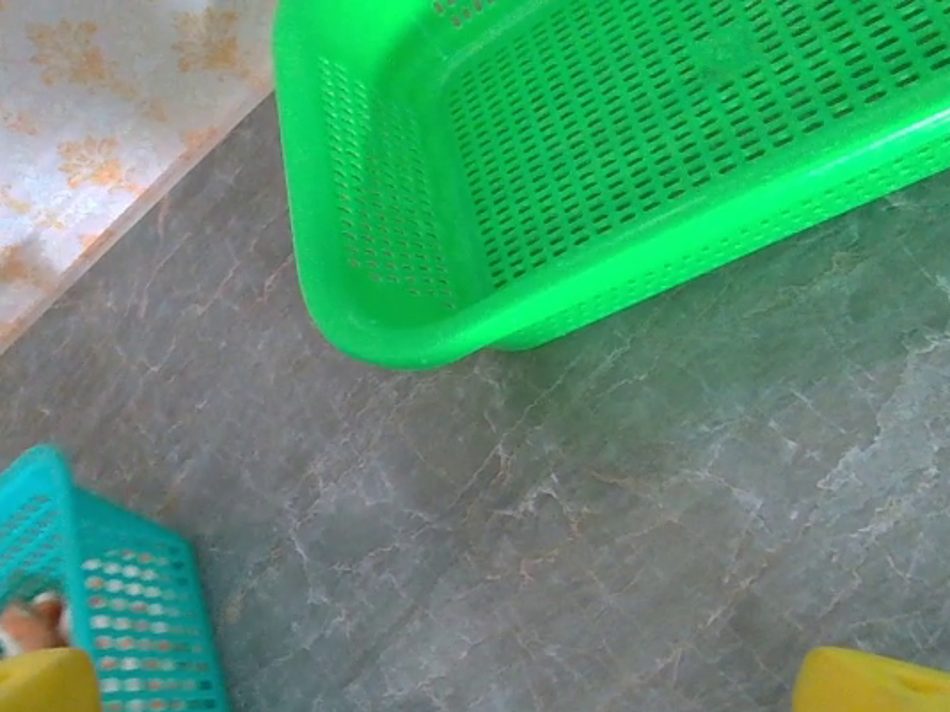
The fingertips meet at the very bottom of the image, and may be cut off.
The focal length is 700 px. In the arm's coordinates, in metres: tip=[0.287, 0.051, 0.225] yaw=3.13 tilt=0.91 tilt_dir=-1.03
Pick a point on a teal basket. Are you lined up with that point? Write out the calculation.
Teal basket: at (32, 533)
Spot straight below the gripper: (755, 641)
Gap right in the picture ~ -0.379 m
Gap up in the picture ~ 0.059 m
Picture right, in the arm's axes = (cos(yaw), sin(yaw)) = (cos(3.13), sin(3.13)) = (-1.000, 0.012)
Picture up, in the arm's axes = (-sin(yaw), cos(yaw)) = (-0.012, -1.000)
Move = gap right * picture right + gap up * picture up = -0.379 * (-1.000, 0.012) + 0.059 * (-0.012, -1.000) = (0.378, -0.064) m
Target = tip + move = (0.287, 0.051) + (0.378, -0.064) = (0.665, -0.013) m
Length of the move = sqrt(0.378**2 + (-0.064)**2) = 0.383 m
Lined up (within 0.02 m)? 0.383 >= 0.02, so no
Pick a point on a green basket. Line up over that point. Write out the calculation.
Green basket: at (514, 169)
Spot straight below the gripper: (755, 641)
Gap right in the picture ~ -0.089 m
Gap up in the picture ~ 0.237 m
Picture right, in the arm's axes = (cos(yaw), sin(yaw)) = (cos(3.13), sin(3.13)) = (-1.000, 0.012)
Picture up, in the arm's axes = (-sin(yaw), cos(yaw)) = (-0.012, -1.000)
Move = gap right * picture right + gap up * picture up = -0.089 * (-1.000, 0.012) + 0.237 * (-0.012, -1.000) = (0.086, -0.238) m
Target = tip + move = (0.287, 0.051) + (0.086, -0.238) = (0.373, -0.187) m
Length of the move = sqrt(0.086**2 + (-0.238)**2) = 0.253 m
Lined up to begin with (within 0.02 m)? 0.253 >= 0.02, so no
